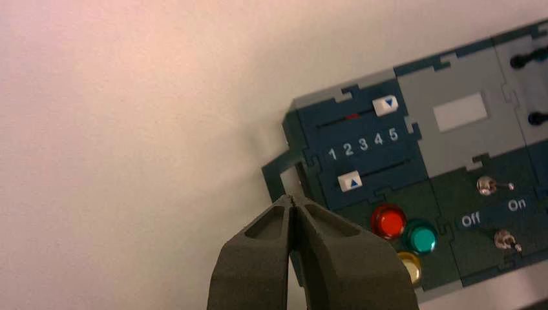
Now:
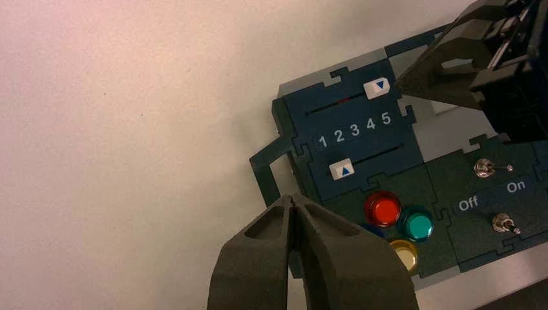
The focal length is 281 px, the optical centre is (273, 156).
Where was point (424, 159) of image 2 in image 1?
[429, 175]
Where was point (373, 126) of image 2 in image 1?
[380, 142]
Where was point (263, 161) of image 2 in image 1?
[274, 170]
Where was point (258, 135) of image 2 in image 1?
[269, 146]
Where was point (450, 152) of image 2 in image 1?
[454, 169]
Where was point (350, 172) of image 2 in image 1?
[358, 184]
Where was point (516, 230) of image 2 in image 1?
[517, 247]
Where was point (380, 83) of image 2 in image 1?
[388, 101]
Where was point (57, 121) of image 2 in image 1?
[73, 125]
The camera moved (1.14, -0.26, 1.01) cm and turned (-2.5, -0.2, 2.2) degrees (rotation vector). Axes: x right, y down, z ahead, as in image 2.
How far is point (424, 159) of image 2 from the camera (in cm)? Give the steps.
Match in image 1: (429, 175)
Lens distortion: small
With the camera's turn undone = (429, 175) rotated by (2.5, 0.2, -2.2) degrees = (430, 157)
Shift in x = 430 - 424 = 6 px, too small to triangulate
Depth by eye ≈ 25.0 cm
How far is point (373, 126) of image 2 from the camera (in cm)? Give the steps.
Match in image 1: (380, 142)
Lens distortion: small
With the camera's turn undone = (380, 142) rotated by (2.5, 0.2, -2.2) degrees = (381, 126)
Shift in x = 381 - 373 = 8 px, too small to triangulate
Depth by eye ≈ 24.7 cm
